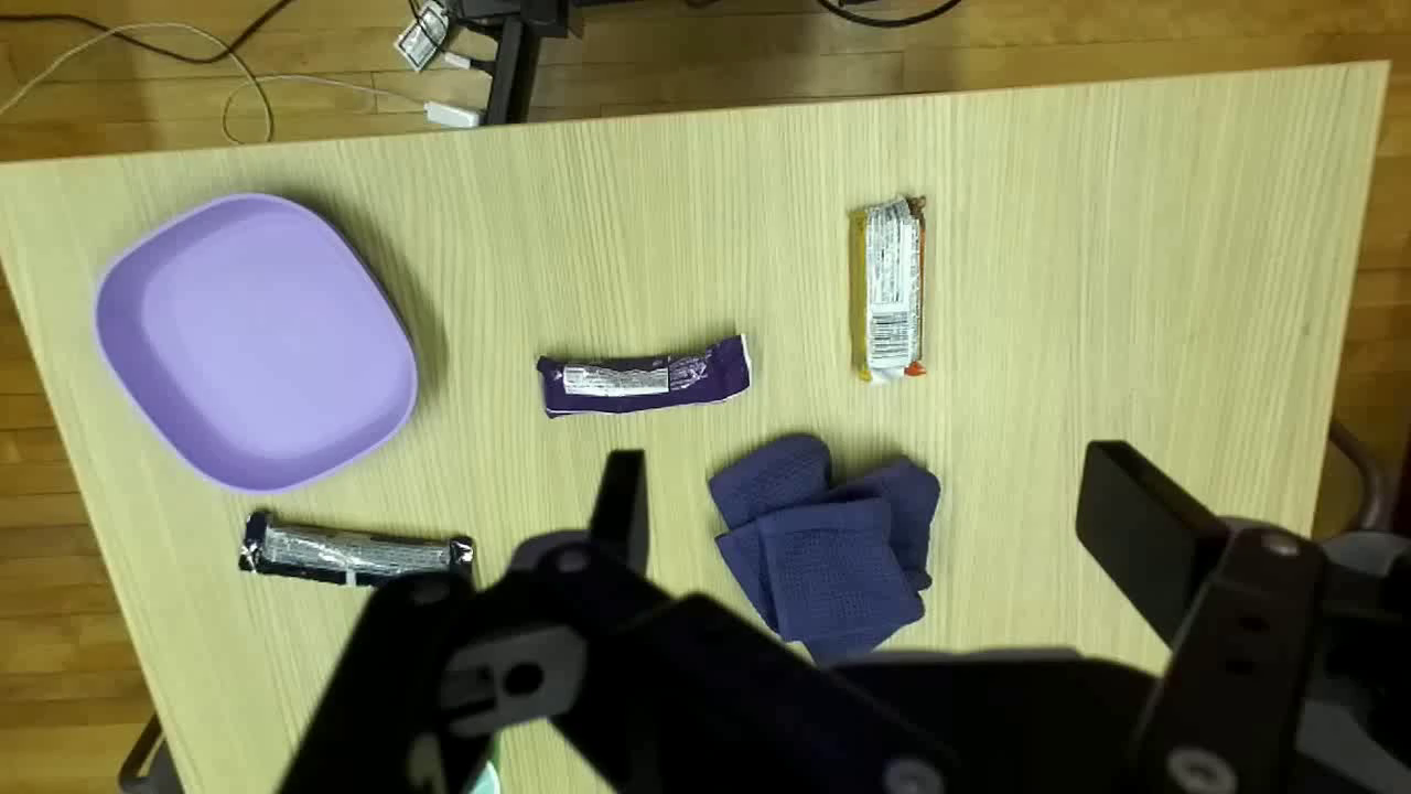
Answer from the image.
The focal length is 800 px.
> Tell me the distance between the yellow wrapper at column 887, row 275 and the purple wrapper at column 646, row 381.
6.8 inches
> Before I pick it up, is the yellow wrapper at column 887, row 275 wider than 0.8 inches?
yes
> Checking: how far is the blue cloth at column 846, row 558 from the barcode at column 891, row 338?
5.9 inches
